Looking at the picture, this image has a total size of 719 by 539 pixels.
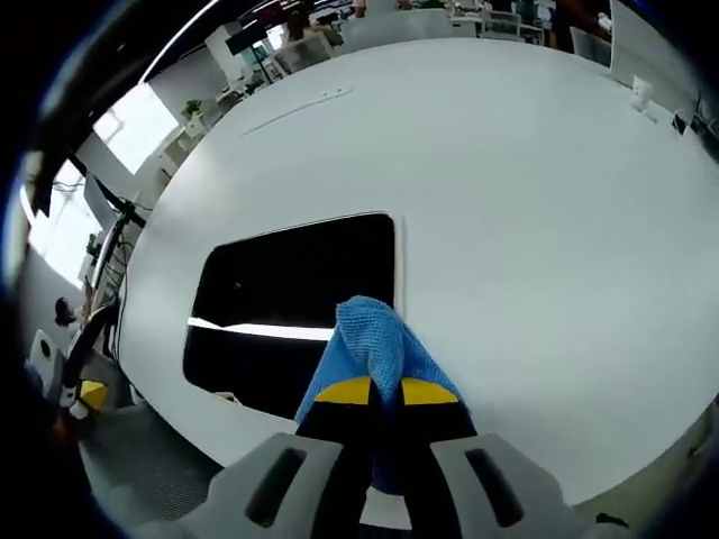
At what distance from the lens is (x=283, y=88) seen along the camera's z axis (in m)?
0.61

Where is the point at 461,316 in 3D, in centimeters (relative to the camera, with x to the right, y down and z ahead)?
(5.6, 2.7, 13.8)

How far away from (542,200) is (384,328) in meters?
0.17

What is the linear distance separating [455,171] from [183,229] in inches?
17.10

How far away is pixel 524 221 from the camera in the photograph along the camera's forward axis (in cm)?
15.2

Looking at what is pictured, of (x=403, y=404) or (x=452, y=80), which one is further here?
(x=452, y=80)

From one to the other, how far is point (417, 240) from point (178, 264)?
0.35m

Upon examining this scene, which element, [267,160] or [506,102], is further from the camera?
[267,160]

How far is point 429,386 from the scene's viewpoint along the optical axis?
9.0 cm

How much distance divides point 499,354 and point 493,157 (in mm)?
180

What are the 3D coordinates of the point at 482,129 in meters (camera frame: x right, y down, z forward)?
(0.127, -0.165, 0.214)

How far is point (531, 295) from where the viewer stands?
12.9 centimetres

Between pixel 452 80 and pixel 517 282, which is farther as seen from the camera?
pixel 452 80

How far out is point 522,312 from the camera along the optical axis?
0.414 ft

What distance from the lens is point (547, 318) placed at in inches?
4.69

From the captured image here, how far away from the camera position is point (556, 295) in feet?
0.40

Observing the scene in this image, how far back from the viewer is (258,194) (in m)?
0.27

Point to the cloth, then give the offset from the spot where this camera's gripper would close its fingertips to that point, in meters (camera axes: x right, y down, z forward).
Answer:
(371,346), offset (-0.011, -0.023, -0.026)
